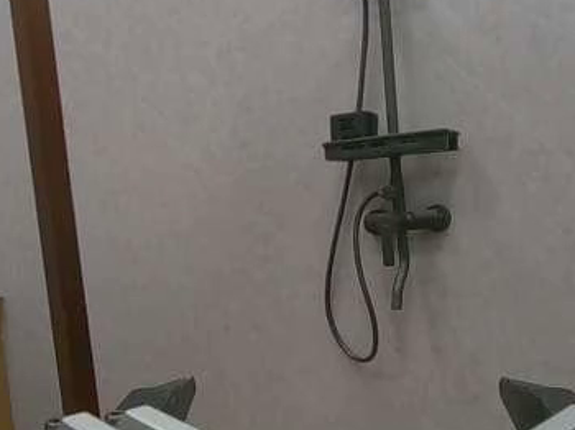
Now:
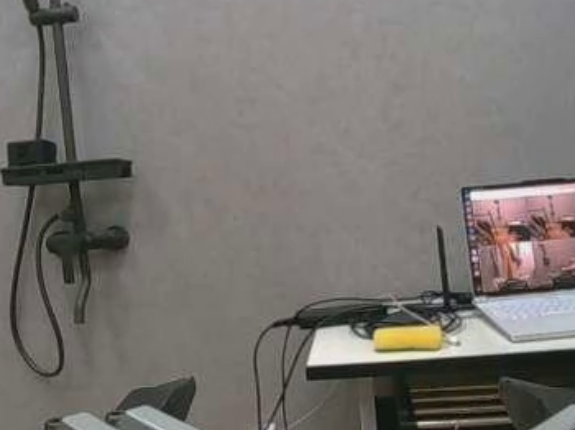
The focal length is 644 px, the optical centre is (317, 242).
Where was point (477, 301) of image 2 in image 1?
out of view
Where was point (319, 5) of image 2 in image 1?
out of view
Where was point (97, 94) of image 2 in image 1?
[422, 60]
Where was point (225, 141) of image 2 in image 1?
[571, 107]
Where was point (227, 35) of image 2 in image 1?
out of view
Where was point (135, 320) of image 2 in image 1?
[453, 310]
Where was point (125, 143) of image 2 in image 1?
[451, 112]
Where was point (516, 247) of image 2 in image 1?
out of view
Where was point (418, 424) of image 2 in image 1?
out of view
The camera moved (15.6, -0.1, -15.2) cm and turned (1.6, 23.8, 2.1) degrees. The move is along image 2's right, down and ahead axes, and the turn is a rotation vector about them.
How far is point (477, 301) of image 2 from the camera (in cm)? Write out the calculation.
Match in image 1: out of view, so can't triangulate
Depth ~ 127.5 cm
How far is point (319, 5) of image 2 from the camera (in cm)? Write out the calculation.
Match in image 1: out of view, so can't triangulate
Depth ~ 148.3 cm
